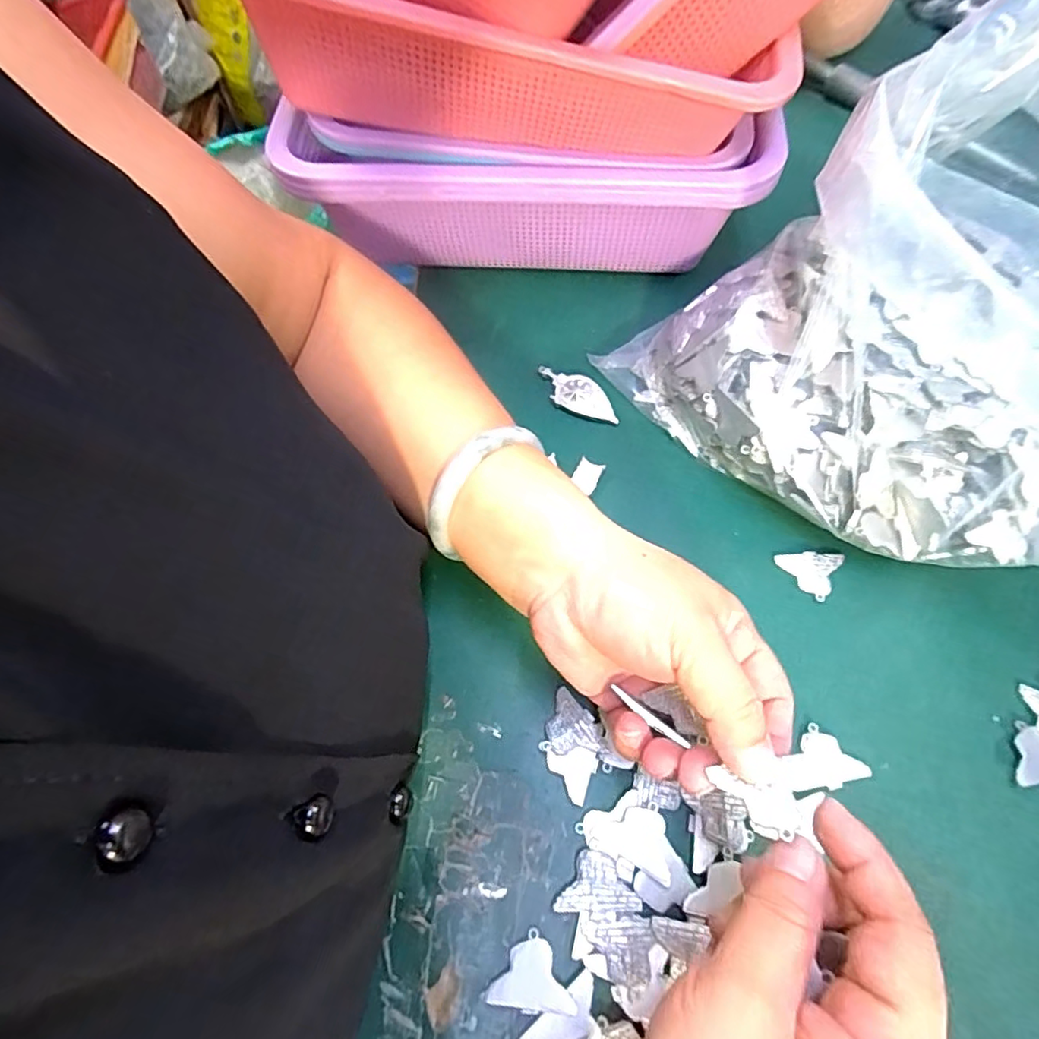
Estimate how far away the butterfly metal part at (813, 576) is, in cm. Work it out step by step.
Opposite edges: (773, 557), (845, 557)
Physical span ≈ 3.9 cm
Span in the image = 845 - 773 = 72 px
Focal length ≈ 580 px
Depth = focal length · physical span / span in the image = 580 · 3.9 / 72 = 31.4 cm
